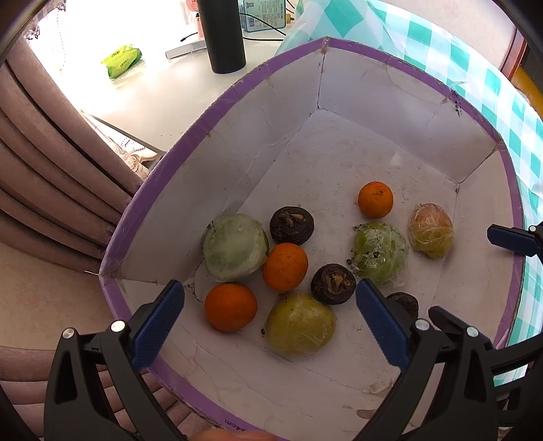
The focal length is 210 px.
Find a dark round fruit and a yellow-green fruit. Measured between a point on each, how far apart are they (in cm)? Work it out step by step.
Dark round fruit: at (332, 284), depth: about 16.9 cm
Yellow-green fruit: at (300, 325), depth: about 15.3 cm
Offset in the image plane: about 4.2 cm
Depth offset = 16.9 - 15.3 = 1.6 cm
Straight-line distance = sqrt(offset in the image plane^2 + depth offset^2) = sqrt(4.2^2 + 1.6^2) = 4.5 cm
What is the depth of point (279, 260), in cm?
16.7
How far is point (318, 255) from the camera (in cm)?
20.1
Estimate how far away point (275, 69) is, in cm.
14.9
